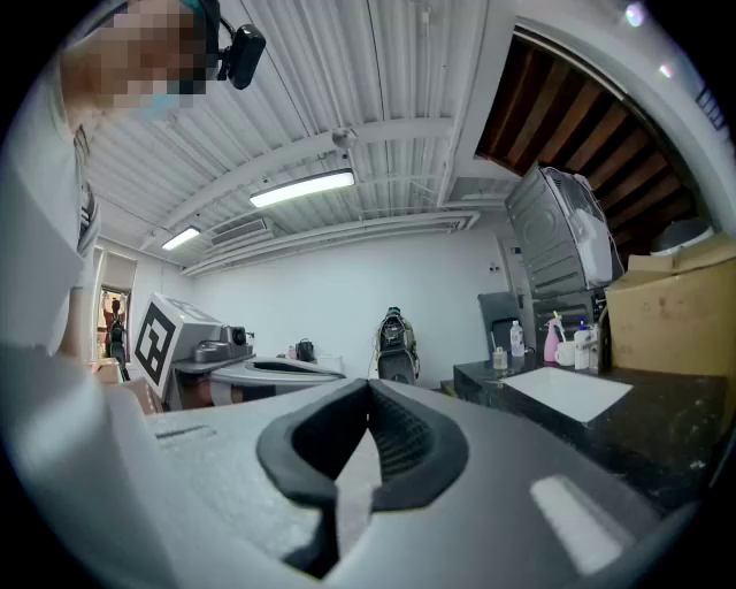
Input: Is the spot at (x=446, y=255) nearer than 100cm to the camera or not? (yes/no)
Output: No
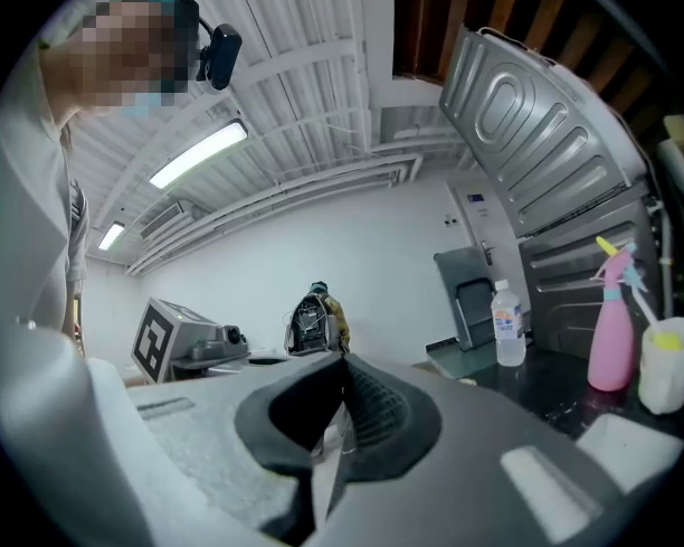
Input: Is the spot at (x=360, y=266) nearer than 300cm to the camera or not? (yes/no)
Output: Yes
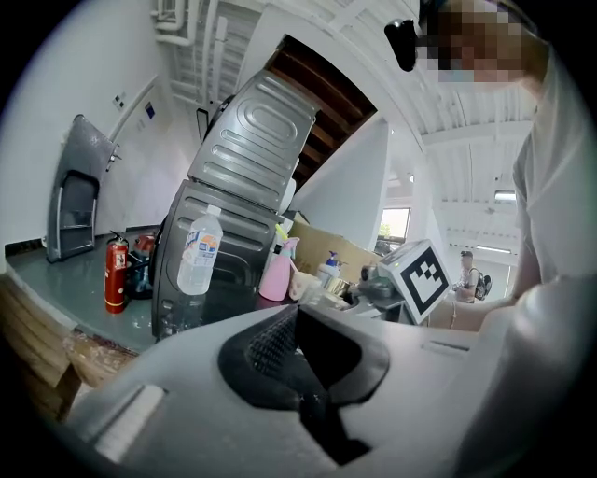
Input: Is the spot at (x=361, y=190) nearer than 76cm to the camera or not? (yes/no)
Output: No
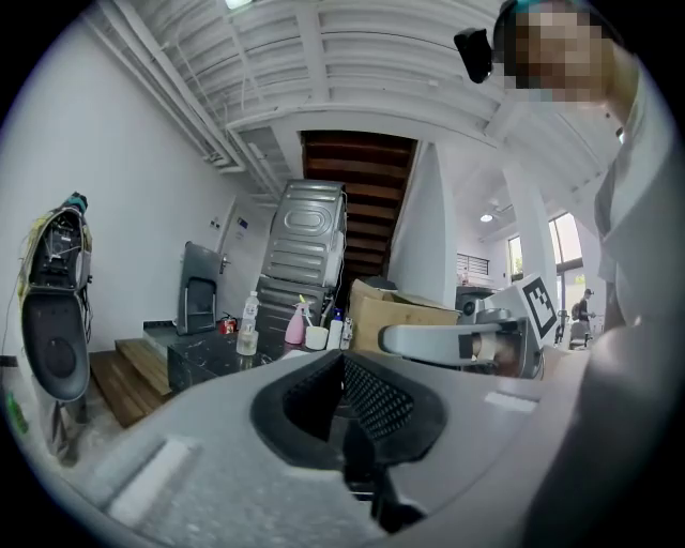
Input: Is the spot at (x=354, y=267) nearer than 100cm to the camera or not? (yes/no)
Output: No
